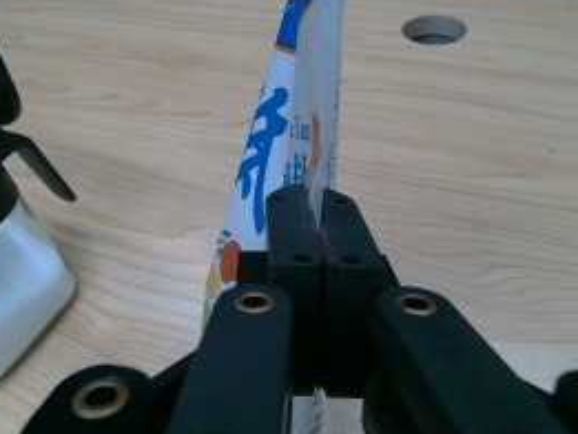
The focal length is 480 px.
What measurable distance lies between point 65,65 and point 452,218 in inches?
13.71

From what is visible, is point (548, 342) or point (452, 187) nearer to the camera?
point (548, 342)

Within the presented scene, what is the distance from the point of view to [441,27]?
0.385m

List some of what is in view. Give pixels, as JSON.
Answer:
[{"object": "pouch", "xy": [297, 131]}]

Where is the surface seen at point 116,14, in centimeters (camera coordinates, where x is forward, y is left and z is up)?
(46.8, 17.2, 20.2)

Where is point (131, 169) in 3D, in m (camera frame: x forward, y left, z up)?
(0.307, 0.102, 0.031)

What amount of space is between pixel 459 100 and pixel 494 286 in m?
0.146

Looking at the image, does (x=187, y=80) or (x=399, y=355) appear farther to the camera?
(x=187, y=80)

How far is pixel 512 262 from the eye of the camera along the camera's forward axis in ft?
0.762

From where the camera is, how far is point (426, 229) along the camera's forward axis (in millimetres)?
251

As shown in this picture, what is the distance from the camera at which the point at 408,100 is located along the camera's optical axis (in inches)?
12.83

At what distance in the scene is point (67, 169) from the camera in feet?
1.028

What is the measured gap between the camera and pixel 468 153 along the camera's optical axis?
0.936ft

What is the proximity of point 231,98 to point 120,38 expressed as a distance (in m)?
0.161

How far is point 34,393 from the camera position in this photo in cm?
20.9

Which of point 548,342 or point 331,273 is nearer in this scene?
point 331,273

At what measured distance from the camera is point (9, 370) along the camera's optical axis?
21.7 cm

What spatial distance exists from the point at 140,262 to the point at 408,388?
0.214 metres
